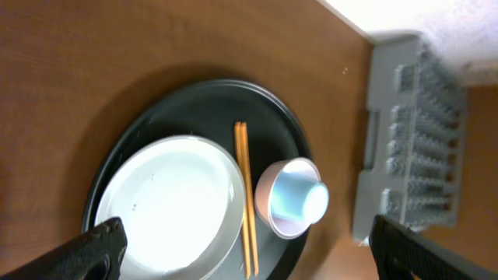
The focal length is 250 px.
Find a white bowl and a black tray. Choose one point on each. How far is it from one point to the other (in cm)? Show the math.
White bowl: pixel (173, 194), depth ≈ 30.9 cm
Black tray: pixel (201, 111), depth ≈ 33.0 cm
Gap in the image plane ≈ 10.7 cm
Depth gap = 33.0 - 30.9 = 2.1 cm
Straight-line distance = √(gap in the image plane² + depth gap²) = √(10.7² + 2.1²) = 10.9 cm
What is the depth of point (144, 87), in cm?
28.9
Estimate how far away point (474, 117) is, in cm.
84.9
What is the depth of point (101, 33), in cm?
25.9
